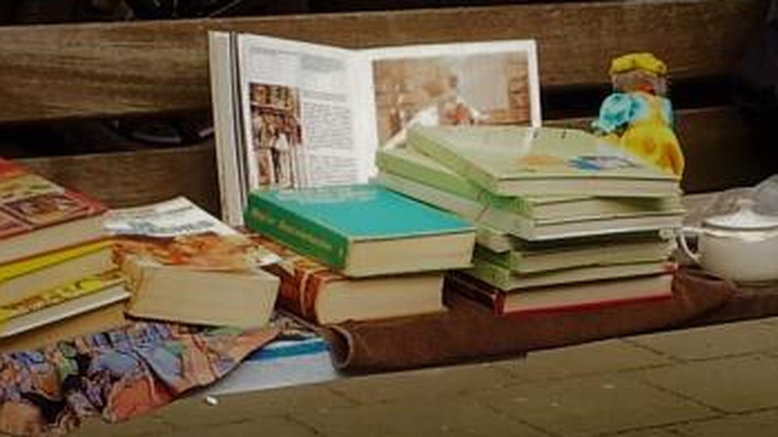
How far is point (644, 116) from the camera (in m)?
4.406
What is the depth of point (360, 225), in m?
3.764
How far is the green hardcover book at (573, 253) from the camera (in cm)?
385.5
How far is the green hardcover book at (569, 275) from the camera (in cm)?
384.4
